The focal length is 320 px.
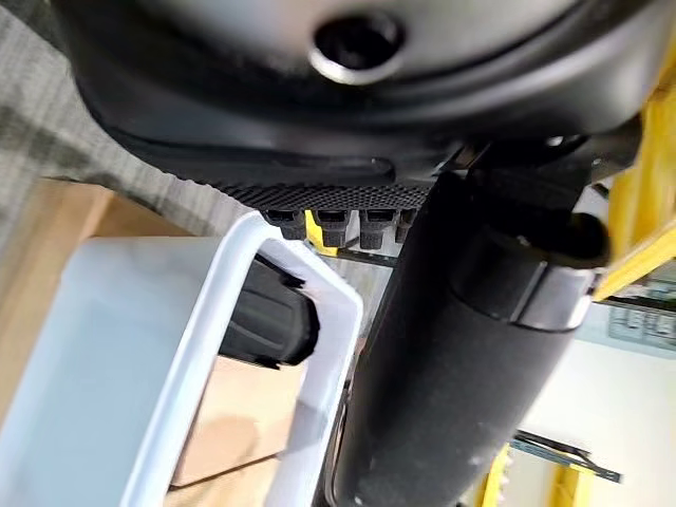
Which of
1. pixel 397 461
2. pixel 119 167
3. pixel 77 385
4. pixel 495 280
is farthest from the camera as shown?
pixel 119 167

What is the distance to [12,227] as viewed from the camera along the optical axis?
0.49 metres

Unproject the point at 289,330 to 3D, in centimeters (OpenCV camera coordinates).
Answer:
(-11.6, 11.7, 58.1)

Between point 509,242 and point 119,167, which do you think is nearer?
point 509,242

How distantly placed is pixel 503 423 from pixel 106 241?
1.639 ft

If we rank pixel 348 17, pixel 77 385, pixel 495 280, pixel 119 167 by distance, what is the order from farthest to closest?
1. pixel 119 167
2. pixel 77 385
3. pixel 495 280
4. pixel 348 17

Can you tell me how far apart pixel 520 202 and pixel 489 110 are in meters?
0.02

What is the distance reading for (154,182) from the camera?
2.299ft

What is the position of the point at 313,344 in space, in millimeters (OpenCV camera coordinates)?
(-83, 162, 657)

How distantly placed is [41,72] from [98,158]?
0.485 feet

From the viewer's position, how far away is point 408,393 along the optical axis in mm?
83

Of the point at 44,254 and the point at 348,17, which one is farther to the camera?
the point at 44,254

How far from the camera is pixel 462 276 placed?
6.7 centimetres

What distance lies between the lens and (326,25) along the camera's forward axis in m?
0.04

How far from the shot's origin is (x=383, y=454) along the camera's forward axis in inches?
3.60

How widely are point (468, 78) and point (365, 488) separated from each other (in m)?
0.11

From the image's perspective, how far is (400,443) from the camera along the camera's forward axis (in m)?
0.09

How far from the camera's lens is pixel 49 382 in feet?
1.25

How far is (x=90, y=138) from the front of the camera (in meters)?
0.58

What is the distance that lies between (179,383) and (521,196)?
0.34m

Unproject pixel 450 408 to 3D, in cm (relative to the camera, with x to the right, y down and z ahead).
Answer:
(2.4, 3.5, 8.0)

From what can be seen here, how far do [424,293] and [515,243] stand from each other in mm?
23

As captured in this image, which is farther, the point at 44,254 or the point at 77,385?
the point at 44,254
